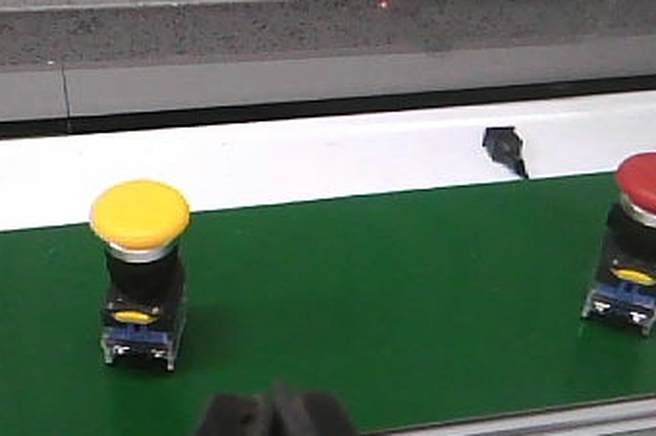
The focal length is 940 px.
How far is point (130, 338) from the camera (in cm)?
38.5
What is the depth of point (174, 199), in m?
0.36
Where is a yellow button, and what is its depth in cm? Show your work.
Pixel: (137, 215)
Edges: (91, 215), (188, 215)
Span in pixels = 188 - 91 = 97 px
Real span ≈ 3.6 cm
Depth = focal length · real span / span in pixels = 940 · 3.6 / 97 = 34.9 cm
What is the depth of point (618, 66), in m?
0.70
